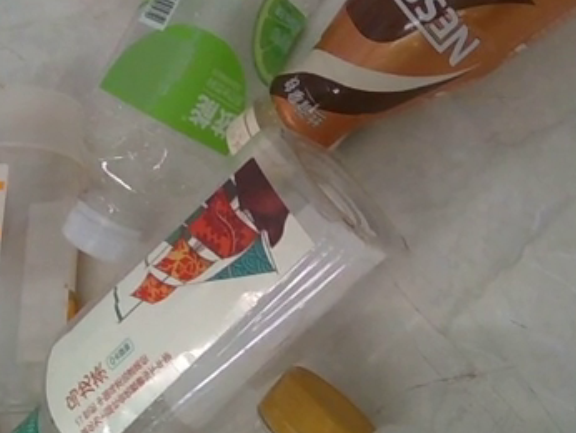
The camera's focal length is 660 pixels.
On the horizontal axis of the image, the white-labelled bottle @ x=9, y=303 is positioned relative to the gripper on the left.
Carrying the white label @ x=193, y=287 to the white-labelled bottle means a horizontal move to the left in the frame.
The horizontal direction the white-labelled bottle must move in the image to reach the white cap @ x=109, y=240 is right.
